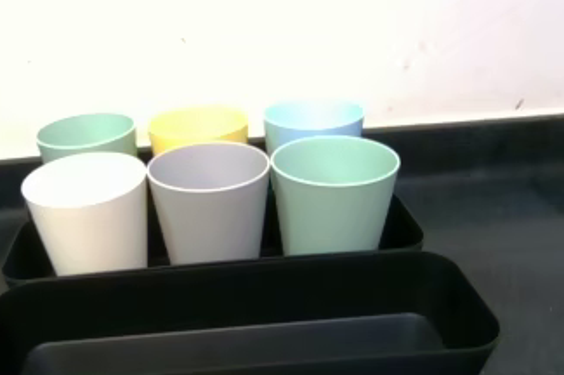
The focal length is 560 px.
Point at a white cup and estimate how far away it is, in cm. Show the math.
Pixel: (99, 177)
Opposite edges: (33, 218), (145, 207)
Size in pixels = sqrt((145 - 33)**2 + (218 - 207)**2) = 113 px
Actual size ~ 7.2 cm
Depth = focal length * actual size / size in pixels = 560 * 7.2 / 113 = 35.7 cm
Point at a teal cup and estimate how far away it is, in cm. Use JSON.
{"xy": [334, 171], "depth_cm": 41.6}
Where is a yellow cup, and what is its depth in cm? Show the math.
Pixel: (195, 125)
Opposite edges: (149, 134), (247, 120)
Size in pixels = sqrt((247 - 149)**2 + (134 - 120)**2) = 99 px
Actual size ~ 8.0 cm
Depth = focal length * actual size / size in pixels = 560 * 8.0 / 99 = 45.3 cm
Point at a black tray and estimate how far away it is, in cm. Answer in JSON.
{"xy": [137, 348], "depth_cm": 36.1}
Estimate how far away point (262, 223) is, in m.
0.39
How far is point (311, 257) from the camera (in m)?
0.35
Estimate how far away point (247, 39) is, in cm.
50.9
